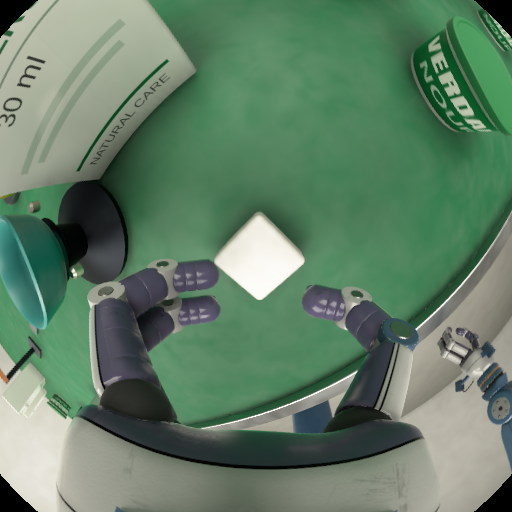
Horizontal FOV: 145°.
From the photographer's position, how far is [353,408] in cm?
4.3

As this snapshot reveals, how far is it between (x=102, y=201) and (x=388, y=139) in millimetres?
251

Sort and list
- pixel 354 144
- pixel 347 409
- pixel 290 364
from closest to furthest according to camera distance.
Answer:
pixel 347 409 < pixel 354 144 < pixel 290 364

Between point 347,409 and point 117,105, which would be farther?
point 117,105

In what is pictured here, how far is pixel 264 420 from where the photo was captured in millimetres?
242

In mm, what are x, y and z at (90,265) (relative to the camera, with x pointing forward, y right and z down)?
(154, -164, 9)

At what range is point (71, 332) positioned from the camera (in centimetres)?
22.3

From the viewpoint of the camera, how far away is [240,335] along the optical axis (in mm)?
196

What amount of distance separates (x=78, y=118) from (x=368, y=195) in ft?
0.70

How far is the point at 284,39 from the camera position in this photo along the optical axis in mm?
96

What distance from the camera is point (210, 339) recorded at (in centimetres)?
20.0

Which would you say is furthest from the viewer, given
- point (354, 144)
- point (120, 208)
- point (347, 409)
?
point (120, 208)

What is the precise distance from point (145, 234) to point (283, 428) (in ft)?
9.03

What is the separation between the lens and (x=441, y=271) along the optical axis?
0.17m

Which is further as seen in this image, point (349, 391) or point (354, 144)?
point (354, 144)

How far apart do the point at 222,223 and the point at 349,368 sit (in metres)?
0.22

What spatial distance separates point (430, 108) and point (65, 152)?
301 millimetres

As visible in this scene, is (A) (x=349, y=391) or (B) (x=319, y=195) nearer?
(A) (x=349, y=391)

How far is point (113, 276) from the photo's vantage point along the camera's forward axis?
16.7 centimetres

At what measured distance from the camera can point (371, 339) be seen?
7.5cm

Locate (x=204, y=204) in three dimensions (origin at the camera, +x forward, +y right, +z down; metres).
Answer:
(0.150, -0.040, -0.040)

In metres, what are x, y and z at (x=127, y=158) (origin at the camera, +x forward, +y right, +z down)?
(0.136, -0.110, -0.084)

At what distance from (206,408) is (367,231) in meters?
0.34
